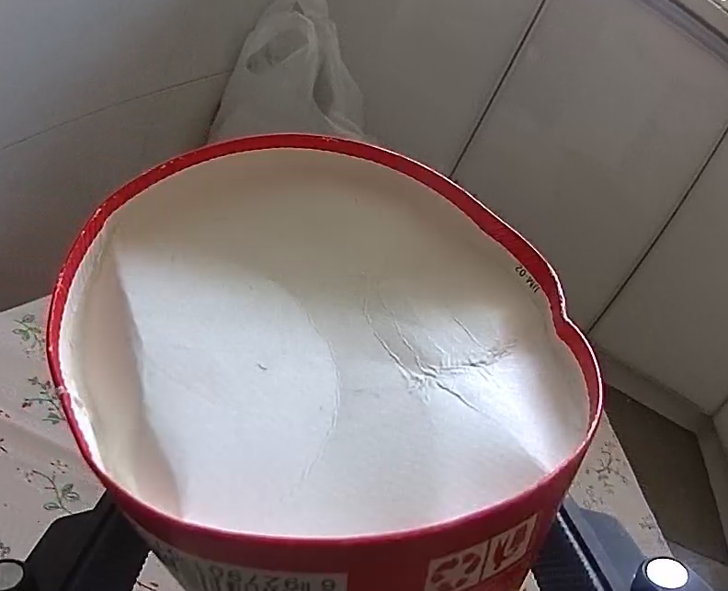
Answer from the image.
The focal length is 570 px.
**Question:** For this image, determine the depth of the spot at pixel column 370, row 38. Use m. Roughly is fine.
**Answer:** 0.92 m

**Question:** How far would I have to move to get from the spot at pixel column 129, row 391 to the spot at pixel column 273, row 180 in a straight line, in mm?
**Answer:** 54 mm

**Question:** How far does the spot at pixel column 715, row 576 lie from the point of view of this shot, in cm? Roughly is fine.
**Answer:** 82 cm

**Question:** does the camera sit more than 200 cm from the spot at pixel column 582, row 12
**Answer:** No

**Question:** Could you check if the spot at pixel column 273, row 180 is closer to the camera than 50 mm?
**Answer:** No

